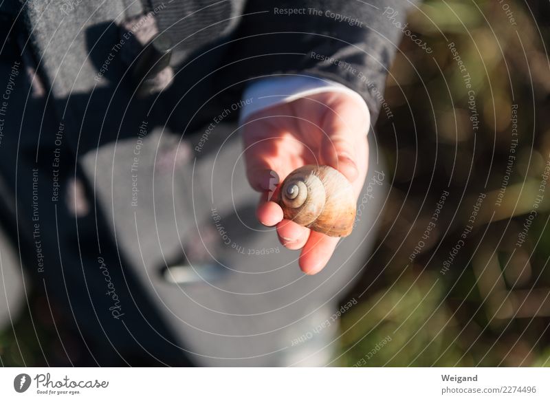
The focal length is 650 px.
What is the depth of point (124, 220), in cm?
34.5
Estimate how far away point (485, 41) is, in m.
0.381
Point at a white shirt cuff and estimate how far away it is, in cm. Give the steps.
Pixel: (287, 91)
Endpoints: (243, 98), (357, 93)
Apparent size = sqrt((357 - 243)**2 + (98 - 93)**2) = 114 px
Real size ~ 6.0 cm
Depth = focal length * real size / apparent size = 650 * 6.0 / 114 = 34.2 cm
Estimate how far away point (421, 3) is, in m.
0.371
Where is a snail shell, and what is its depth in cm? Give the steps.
Pixel: (319, 200)
Endpoints: (284, 179), (353, 221)
Apparent size = sqrt((353 - 284)**2 + (221 - 179)**2) = 81 px
Real size ~ 4.0 cm
Depth = focal length * real size / apparent size = 650 * 4.0 / 81 = 32.1 cm
